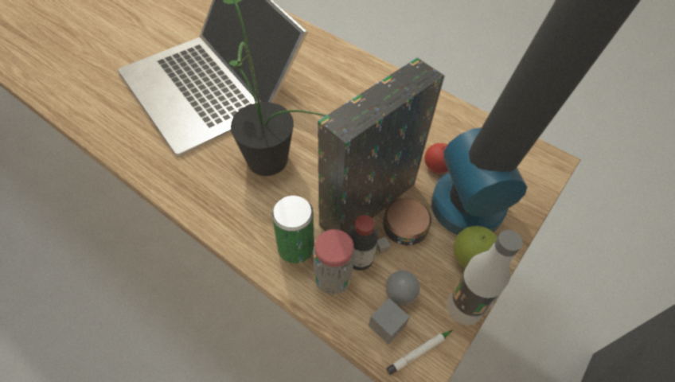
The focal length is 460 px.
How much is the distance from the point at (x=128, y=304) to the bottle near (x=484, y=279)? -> ~47.8 inches.
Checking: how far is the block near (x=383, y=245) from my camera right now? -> ~32.3 inches.
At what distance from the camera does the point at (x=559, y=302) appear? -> ~59.3 inches.
